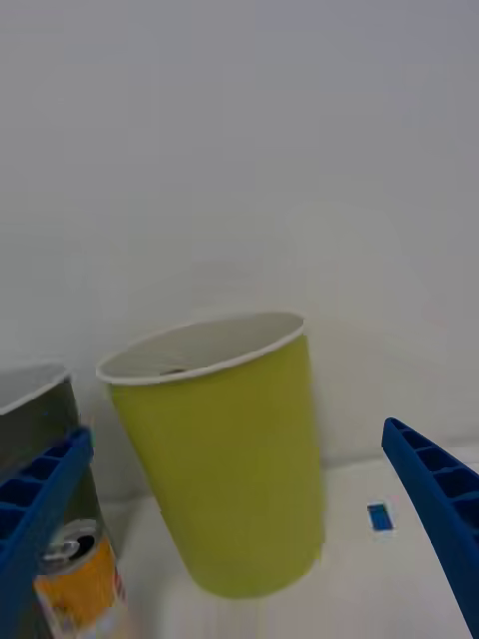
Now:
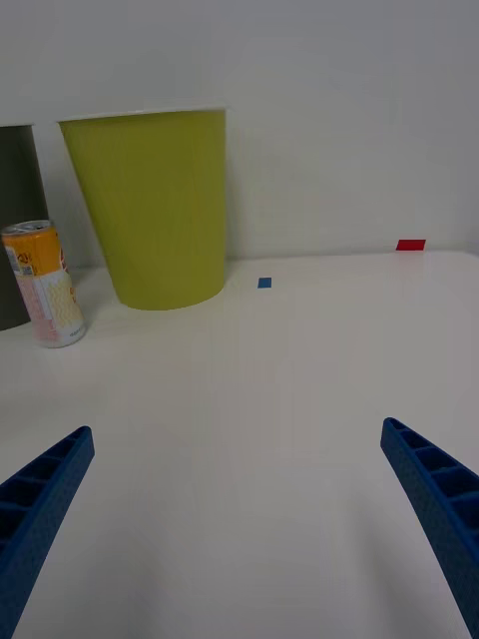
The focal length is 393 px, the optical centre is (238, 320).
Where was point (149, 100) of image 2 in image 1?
[199, 306]
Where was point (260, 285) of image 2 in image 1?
[374, 524]
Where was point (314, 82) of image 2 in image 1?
[392, 261]
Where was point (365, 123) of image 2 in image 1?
[461, 294]
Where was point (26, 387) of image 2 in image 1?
out of view
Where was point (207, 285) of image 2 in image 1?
[309, 547]
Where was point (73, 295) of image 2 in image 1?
[133, 623]
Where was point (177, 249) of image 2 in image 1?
[269, 518]
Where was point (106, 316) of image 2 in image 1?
[176, 618]
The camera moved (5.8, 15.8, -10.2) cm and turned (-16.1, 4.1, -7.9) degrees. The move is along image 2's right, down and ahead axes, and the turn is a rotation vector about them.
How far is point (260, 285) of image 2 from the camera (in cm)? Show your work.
Match in image 1: (374, 524)
Lens distortion: small
Corrected for the turn = (374, 524) rotated by (16.1, -4.1, 7.9) degrees = (313, 409)
Disparity in y = 409 - 285 = 124 px
Pixels from centre = 409 - 320 = 89 px
Depth = (focal length * move down - pixels from centre * move ahead) / disparity = (393 * 15.8 - 89 * (-10.2)) / 124 = (6209.4 - (-907.8)) / 124 = 7117.2 / 124 = 57.4 cm
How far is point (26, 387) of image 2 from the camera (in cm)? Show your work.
Match in image 1: out of view, so can't triangulate
Depth by eye ≈ 38.0 cm
